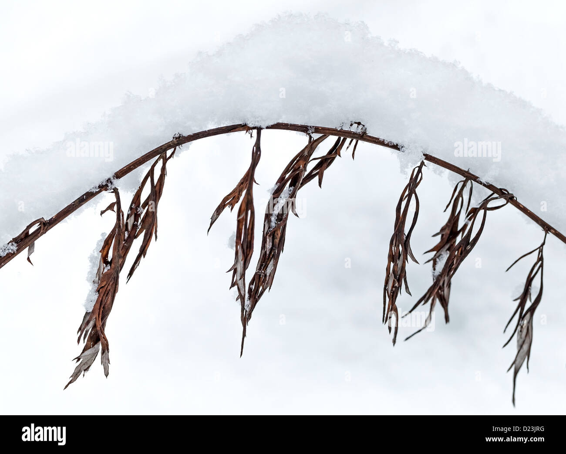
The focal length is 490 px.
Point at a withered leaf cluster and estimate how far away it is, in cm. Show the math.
Pixel: (116, 262)
Edge pixels: (67, 386), (162, 153)
Size in pixels = sqrt((162 - 67)^2 + (386 - 153)^2) = 252 px
Actual size ≈ 9.0 cm
Depth = focal length * actual size / size in pixels = 490 * 9.0 / 252 = 17.5 cm
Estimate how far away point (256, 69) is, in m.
0.167
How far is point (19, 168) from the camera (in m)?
0.169
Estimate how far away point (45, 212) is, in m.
0.170
